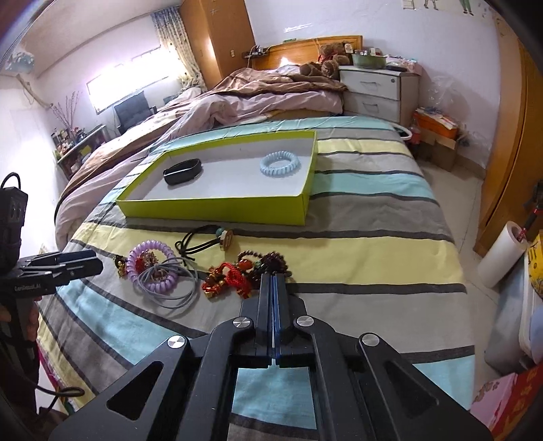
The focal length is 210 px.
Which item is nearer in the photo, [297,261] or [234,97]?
[297,261]

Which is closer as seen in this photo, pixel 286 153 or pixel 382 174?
pixel 382 174

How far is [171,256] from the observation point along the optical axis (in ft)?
0.596

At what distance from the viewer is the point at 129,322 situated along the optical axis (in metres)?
0.146

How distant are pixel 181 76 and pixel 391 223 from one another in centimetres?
313.6

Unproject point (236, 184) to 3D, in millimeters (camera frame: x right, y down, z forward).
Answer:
(-42, -54, 256)

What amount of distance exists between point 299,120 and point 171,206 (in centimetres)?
30.8

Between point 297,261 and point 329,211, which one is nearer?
point 297,261

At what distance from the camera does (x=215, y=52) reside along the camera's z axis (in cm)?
166.5

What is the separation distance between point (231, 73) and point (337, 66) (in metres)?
1.542

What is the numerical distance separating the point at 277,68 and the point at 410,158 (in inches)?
86.43

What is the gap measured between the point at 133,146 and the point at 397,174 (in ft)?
3.317

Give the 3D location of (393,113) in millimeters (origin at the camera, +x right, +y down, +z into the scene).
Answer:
(684, -631, 876)

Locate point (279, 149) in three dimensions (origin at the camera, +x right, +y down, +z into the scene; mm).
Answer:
(14, -114, 289)

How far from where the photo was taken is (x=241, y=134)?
0.397 metres

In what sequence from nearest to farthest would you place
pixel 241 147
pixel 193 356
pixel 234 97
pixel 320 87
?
1. pixel 193 356
2. pixel 241 147
3. pixel 234 97
4. pixel 320 87

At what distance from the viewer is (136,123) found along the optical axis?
1.970 m

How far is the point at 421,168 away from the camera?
100.7 cm

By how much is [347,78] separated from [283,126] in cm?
98.2

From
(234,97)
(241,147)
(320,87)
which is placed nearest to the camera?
(241,147)

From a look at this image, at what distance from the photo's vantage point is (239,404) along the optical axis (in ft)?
0.303

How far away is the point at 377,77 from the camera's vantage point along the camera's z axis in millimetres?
789

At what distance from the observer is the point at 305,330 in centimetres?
7.2
